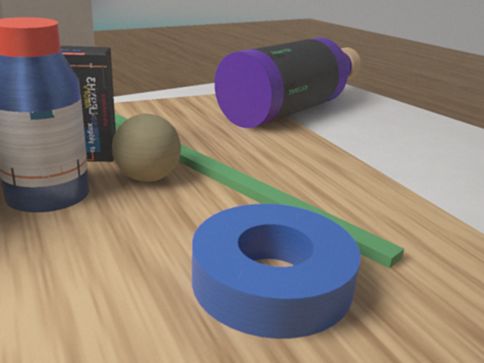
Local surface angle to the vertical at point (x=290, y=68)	38 degrees
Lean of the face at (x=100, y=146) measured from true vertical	0 degrees
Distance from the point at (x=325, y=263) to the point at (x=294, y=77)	0.211 m
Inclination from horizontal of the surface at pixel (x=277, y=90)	79 degrees
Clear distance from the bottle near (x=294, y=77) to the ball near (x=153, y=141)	0.091 m
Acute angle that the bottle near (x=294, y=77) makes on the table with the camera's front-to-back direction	40 degrees
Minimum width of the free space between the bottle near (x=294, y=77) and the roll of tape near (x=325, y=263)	0.139 m
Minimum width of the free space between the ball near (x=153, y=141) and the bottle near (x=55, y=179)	0.015 m
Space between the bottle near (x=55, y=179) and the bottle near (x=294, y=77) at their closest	0.140 m
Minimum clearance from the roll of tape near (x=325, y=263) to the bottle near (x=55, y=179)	0.083 m
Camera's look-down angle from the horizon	26 degrees
